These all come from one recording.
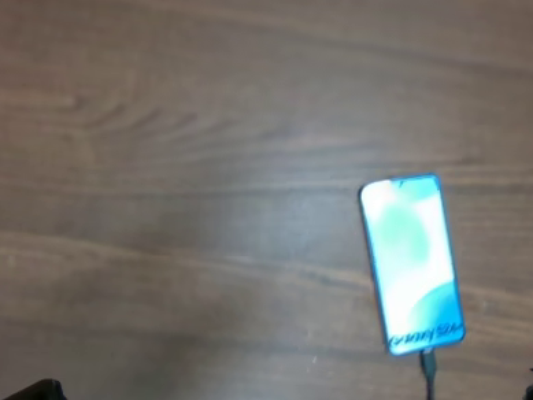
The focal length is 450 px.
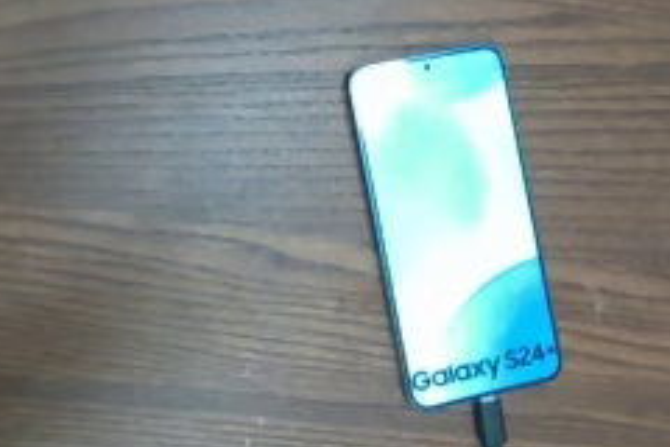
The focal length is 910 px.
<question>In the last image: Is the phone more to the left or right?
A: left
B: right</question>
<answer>B</answer>
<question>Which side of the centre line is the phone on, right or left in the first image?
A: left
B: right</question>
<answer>B</answer>
